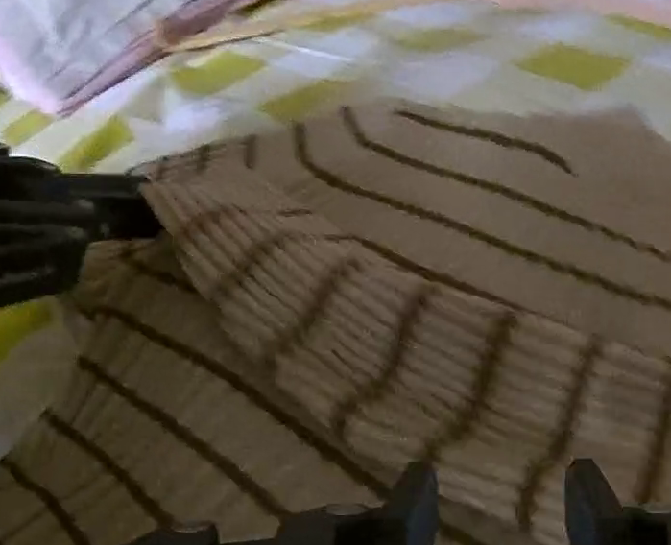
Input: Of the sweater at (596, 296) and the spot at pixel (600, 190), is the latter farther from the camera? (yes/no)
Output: yes
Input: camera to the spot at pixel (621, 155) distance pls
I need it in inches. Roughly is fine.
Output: Close to 12in.
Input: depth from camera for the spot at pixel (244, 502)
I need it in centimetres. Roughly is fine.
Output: Roughly 22cm.
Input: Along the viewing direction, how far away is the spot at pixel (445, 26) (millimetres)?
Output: Depth: 513mm.
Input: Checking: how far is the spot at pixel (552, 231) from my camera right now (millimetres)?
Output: Depth: 276mm.
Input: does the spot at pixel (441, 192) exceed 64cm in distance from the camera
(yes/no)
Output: no
